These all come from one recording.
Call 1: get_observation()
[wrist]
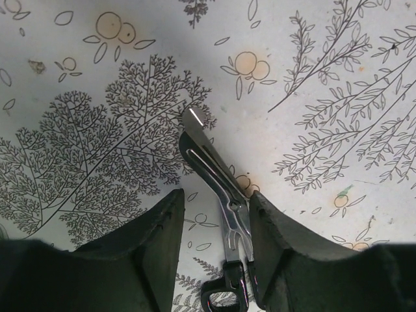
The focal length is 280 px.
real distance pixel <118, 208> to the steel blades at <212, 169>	6 centimetres.
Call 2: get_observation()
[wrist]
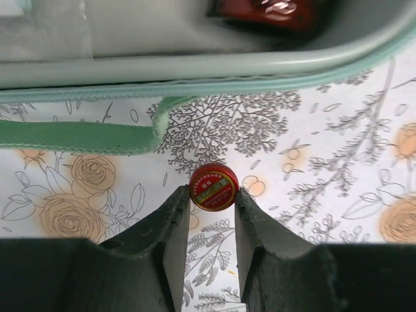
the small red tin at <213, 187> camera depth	14 centimetres.
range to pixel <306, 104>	15 centimetres.
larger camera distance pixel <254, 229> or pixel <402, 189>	Pixel <402, 189>.
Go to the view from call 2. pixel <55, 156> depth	17 centimetres.
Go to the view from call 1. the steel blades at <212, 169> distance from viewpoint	14 centimetres.
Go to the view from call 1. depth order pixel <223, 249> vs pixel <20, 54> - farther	Pixel <223, 249>.
